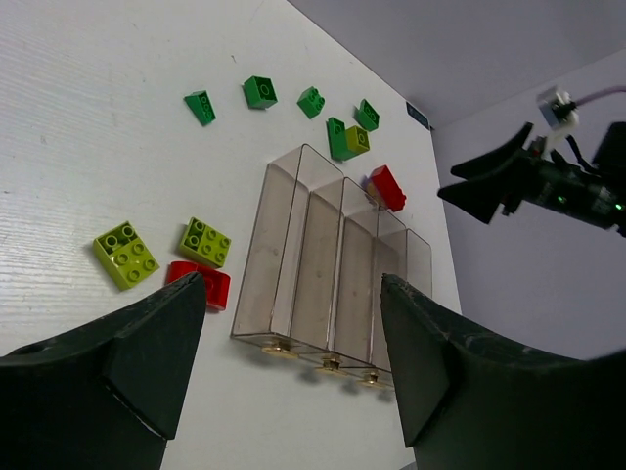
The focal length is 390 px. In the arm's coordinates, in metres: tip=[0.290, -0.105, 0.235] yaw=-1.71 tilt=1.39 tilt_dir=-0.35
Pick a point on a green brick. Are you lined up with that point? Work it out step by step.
Green brick: at (122, 254)
Spot straight below the gripper: (80, 338)
Offset right in the picture ≈ 0.009 m
Offset up in the picture ≈ 0.064 m
Picture right, in the arm's axes = (cos(yaw), sin(yaw)) = (cos(-1.71), sin(-1.71)) = (-0.139, -0.990)
Picture up, in the arm's axes = (-sin(yaw), cos(yaw)) = (0.990, -0.139)
Move = offset right * picture right + offset up * picture up = 0.009 * (-0.139, -0.990) + 0.064 * (0.990, -0.139) = (0.062, -0.018) m
New position = tip + move = (0.290, -0.105) + (0.062, -0.018) = (0.352, -0.123) m
Length of the move = sqrt(0.062^2 + (-0.018)^2) = 0.065 m
Lined up (within 0.02 m)? 0.065 >= 0.02, so no
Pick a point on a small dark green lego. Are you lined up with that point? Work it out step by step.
Small dark green lego: at (199, 102)
Spot straight below the gripper: (80, 338)
Offset right in the picture ≈ 0.054 m
Offset up in the picture ≈ 0.247 m
Picture right, in the arm's axes = (cos(yaw), sin(yaw)) = (cos(-1.71), sin(-1.71)) = (-0.139, -0.990)
Picture up, in the arm's axes = (-sin(yaw), cos(yaw)) = (0.990, -0.139)
Move = offset right * picture right + offset up * picture up = 0.054 * (-0.139, -0.990) + 0.247 * (0.990, -0.139) = (0.237, -0.088) m
New position = tip + move = (0.290, -0.105) + (0.237, -0.088) = (0.527, -0.193) m
Length of the move = sqrt(0.237^2 + (-0.088)^2) = 0.253 m
Lined up (within 0.02 m)? 0.253 >= 0.02, so no
